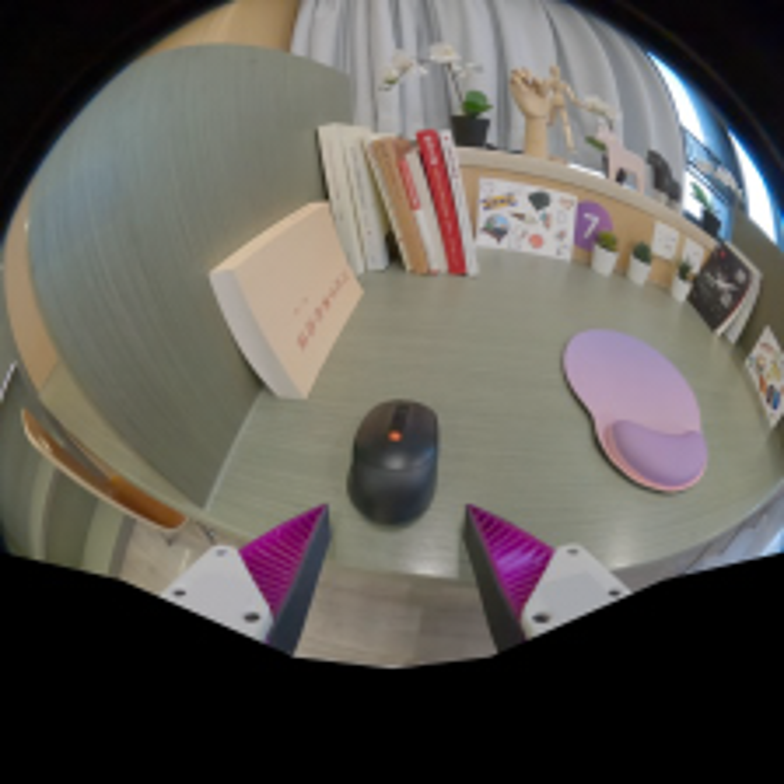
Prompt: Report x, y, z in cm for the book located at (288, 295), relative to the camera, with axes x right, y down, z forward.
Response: -10.3, -9.4, 28.1

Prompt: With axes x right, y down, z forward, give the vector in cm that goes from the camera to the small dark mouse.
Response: 0.3, 3.9, 21.2

